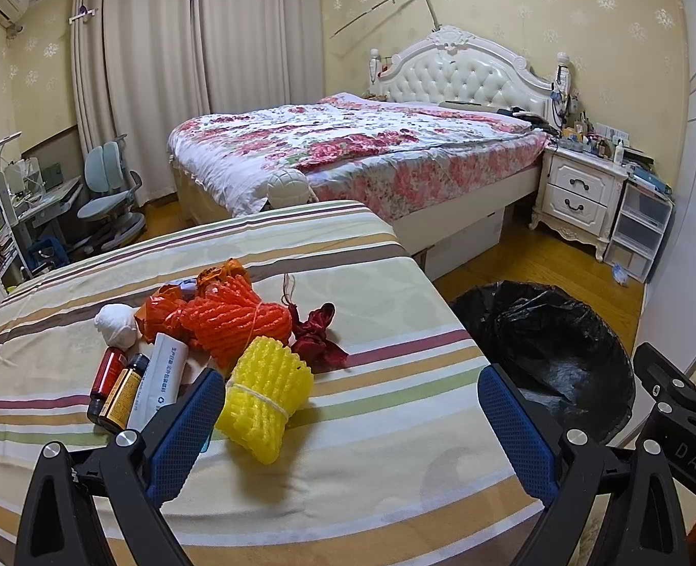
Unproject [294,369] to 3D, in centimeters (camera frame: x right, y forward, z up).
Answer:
(-3.1, 17.9, -5.1)

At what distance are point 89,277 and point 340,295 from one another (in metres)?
0.40

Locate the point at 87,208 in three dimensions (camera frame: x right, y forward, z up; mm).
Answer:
(-1918, 1667, 548)

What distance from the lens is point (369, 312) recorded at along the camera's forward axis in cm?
27.6

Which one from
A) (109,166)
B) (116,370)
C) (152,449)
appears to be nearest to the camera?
(152,449)

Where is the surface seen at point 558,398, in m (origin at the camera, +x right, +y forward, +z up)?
(0.288, 0.338, -0.157)

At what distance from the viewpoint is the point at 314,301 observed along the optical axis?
0.951 feet

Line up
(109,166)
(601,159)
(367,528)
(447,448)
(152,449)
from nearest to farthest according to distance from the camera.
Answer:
(152,449), (367,528), (447,448), (601,159), (109,166)

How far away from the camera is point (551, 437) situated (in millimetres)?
64

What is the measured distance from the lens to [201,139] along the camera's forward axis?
125.2 centimetres

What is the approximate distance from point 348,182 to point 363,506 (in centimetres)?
71.9

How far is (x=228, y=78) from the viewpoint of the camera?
7.445 feet

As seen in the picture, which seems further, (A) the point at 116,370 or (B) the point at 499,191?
(B) the point at 499,191

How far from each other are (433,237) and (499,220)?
2.064ft

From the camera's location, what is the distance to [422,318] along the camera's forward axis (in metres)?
0.27

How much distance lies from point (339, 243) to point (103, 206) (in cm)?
221.0

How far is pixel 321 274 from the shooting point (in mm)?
325

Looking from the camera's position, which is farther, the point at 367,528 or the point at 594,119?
the point at 594,119

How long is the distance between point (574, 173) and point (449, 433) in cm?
181.3

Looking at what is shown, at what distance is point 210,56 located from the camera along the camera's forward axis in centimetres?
204.6

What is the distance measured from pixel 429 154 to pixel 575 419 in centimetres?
85.3

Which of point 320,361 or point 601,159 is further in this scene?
point 601,159

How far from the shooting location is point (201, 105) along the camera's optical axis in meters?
2.25
